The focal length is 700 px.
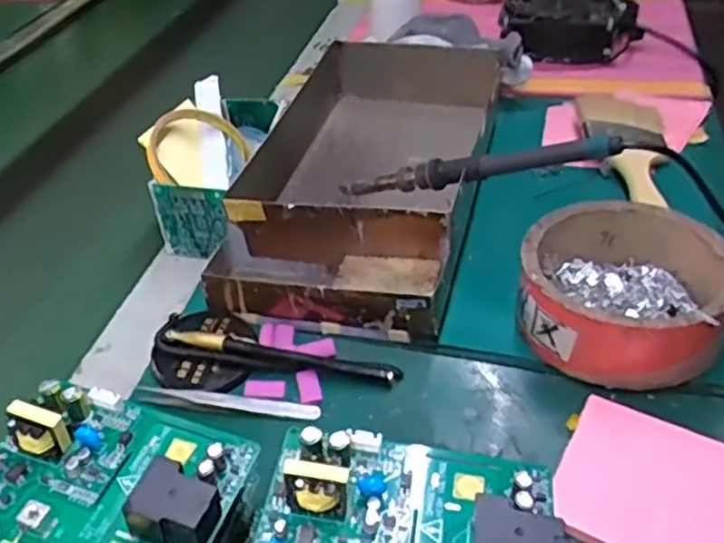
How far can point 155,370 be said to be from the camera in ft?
1.451

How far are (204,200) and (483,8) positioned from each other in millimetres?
535

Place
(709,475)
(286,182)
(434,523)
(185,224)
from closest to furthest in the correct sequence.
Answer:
1. (434,523)
2. (709,475)
3. (185,224)
4. (286,182)

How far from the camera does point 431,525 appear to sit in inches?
10.95

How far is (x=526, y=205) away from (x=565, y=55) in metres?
0.244

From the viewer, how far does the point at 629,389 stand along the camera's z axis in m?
0.417

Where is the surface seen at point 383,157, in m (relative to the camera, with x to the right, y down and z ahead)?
(0.019, -0.099, 0.611)

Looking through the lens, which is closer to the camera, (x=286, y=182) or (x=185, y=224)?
(x=185, y=224)

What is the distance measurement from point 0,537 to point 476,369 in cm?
27.3

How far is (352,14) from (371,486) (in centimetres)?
72.5

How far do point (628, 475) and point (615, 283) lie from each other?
0.136 meters

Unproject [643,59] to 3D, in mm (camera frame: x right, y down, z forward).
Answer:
(294, -222, 751)

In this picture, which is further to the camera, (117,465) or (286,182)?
(286,182)

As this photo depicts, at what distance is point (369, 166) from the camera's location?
60.5cm

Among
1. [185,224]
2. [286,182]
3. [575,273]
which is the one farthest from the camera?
[286,182]

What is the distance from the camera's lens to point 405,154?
609 millimetres

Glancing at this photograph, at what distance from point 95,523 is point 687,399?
0.323 m

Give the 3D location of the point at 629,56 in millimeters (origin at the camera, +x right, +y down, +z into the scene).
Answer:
(270, -218, 725)

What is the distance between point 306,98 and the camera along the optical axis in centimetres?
61.0

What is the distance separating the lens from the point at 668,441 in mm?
385

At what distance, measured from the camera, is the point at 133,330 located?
1.588 feet

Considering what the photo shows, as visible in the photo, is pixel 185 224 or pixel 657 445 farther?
pixel 185 224

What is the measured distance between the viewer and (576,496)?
0.359 m
